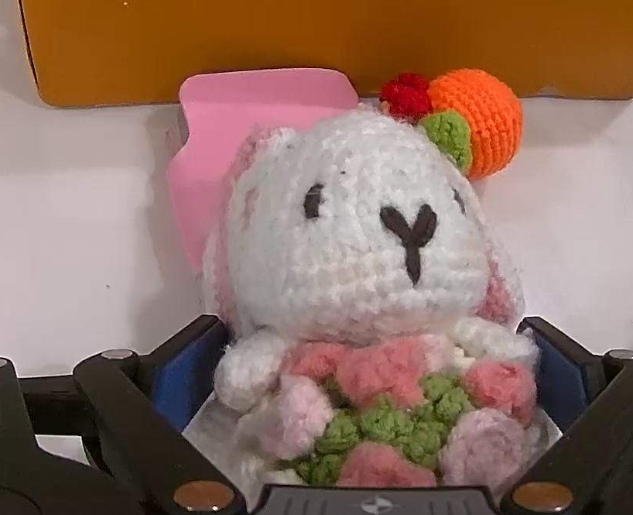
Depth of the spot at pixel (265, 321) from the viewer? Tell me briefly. About 11.8 cm from the camera.
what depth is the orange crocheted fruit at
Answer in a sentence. Its depth is about 19.0 cm.
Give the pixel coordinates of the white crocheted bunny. (368, 245)
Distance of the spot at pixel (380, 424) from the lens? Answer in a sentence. The depth is 10.2 cm.
